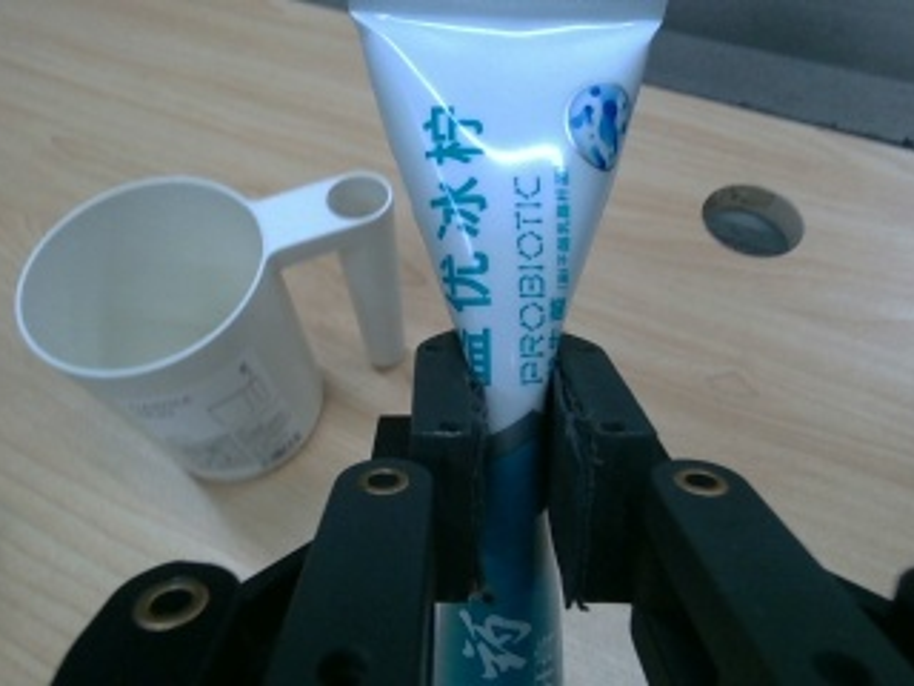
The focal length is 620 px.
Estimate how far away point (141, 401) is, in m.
0.185
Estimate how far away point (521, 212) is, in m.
0.081
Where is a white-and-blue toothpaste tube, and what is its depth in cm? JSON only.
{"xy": [504, 78], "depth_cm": 7.6}
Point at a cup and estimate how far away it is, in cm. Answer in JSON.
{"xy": [155, 310], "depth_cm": 23.9}
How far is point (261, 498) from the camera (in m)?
0.249
